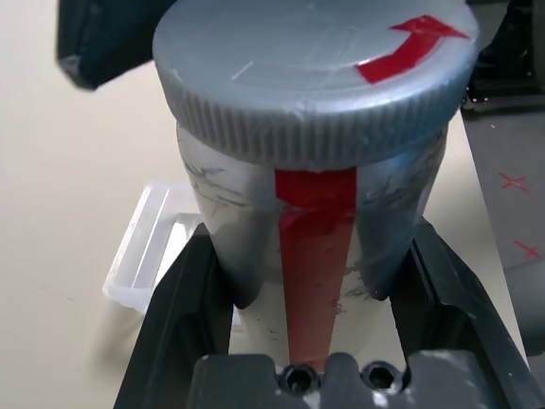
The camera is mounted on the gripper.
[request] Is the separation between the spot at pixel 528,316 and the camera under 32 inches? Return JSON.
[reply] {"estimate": true}
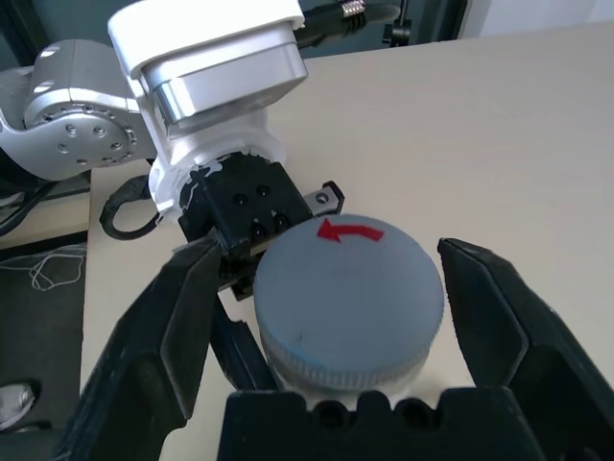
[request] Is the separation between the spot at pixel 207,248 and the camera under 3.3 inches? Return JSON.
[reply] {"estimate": false}
